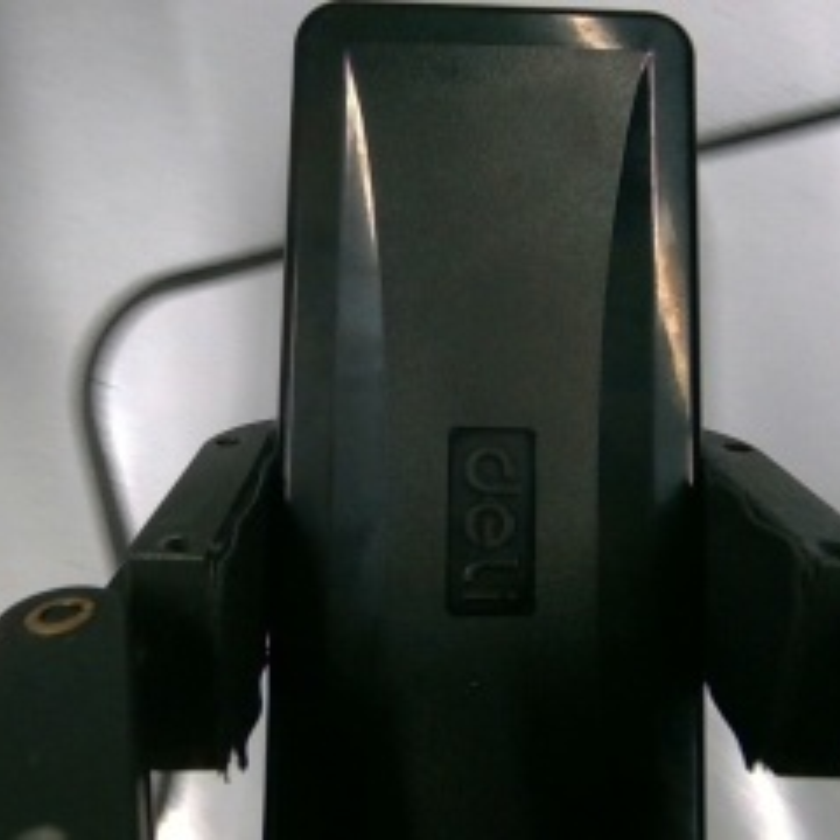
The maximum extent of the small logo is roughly 2 centimetres.
